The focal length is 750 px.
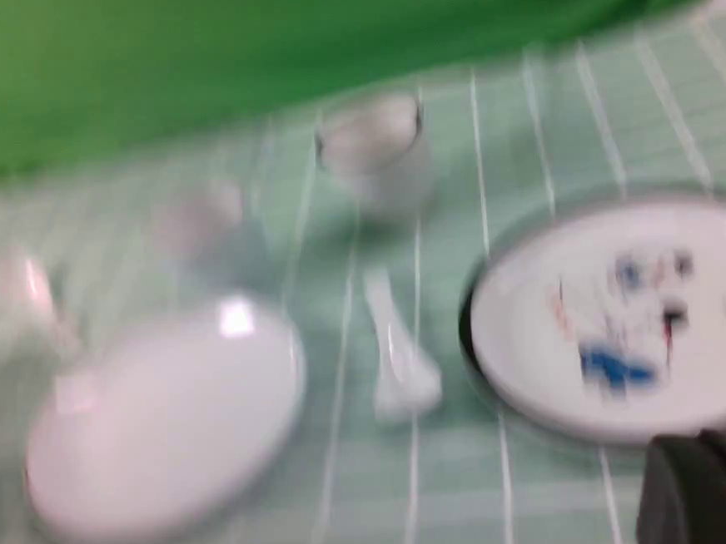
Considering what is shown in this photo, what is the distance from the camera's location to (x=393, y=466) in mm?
369

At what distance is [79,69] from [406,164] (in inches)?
15.74

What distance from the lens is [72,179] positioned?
651 mm

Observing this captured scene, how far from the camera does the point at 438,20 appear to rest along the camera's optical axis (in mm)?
642

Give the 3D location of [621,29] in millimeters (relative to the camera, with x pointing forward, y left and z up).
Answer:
(554, -191, 180)

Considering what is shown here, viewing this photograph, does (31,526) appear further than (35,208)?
No

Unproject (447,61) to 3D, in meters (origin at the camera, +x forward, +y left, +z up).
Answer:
(0.602, -0.067, 0.168)

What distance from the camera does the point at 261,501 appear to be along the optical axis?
380 millimetres

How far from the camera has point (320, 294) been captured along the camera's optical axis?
0.47 m

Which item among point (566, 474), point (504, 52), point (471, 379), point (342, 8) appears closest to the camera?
point (566, 474)

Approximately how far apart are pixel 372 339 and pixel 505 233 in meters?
0.10

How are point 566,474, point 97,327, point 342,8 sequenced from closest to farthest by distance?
point 566,474 → point 97,327 → point 342,8

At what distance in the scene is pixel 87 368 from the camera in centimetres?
47.6

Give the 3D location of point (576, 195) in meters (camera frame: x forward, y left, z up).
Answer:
(0.450, -0.129, 0.046)

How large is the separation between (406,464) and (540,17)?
0.40 metres

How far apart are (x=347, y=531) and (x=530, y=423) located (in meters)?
0.10

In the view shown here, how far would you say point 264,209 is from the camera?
542 millimetres

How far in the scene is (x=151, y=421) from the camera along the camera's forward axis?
1.408ft

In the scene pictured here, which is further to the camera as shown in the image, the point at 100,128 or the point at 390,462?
the point at 100,128

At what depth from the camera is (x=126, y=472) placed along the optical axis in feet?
1.36

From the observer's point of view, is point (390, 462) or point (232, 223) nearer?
point (390, 462)

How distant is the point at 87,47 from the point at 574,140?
0.47 metres

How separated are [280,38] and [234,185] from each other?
0.19 meters
